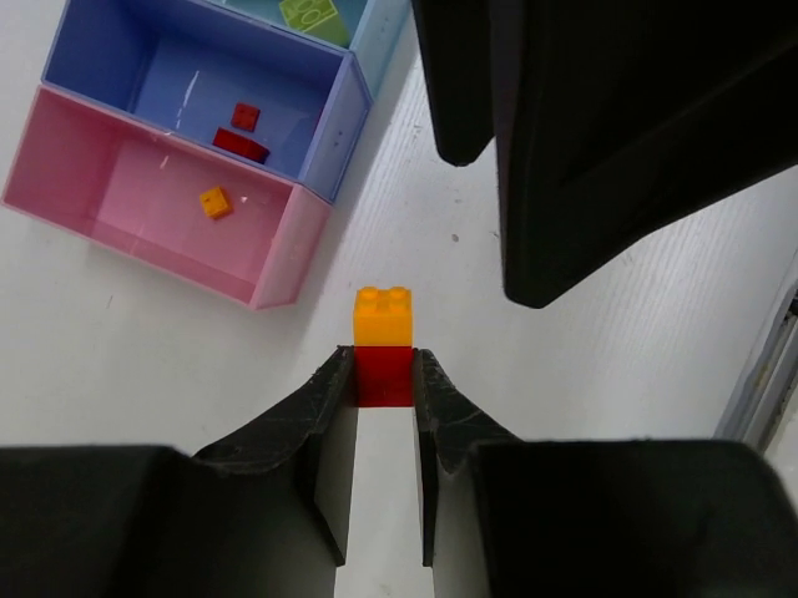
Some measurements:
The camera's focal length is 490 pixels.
If the blue bin @ [172, 62] is the reference, is the small orange plastic brick @ [383, 312] farther from the camera or closer?
closer
Does sliding the small red lego @ [226, 137] across to the small orange plastic brick @ [383, 312] bring it closer to the camera or take it farther from the camera?
closer
To reach the blue bin @ [172, 62], which way would the small red plastic brick @ [383, 368] need to slide across the image, right or left?
left
What horizontal direction, left or right, takes the small red lego @ [226, 137] to the small red plastic brick @ [383, 368] in this picture?
right
To reach the small orange plastic brick @ [383, 312], which way would the small red lego @ [226, 137] need to slide across the image, right or left?
right
Is the 3cm opening of the gripper wide enough for the small orange plastic brick @ [383, 312]? Write 1 for yes and 0 for no.
1
Is the small red plastic brick @ [383, 368] thinner than 2.7cm in width? Write 1 for yes and 0 for no.
1
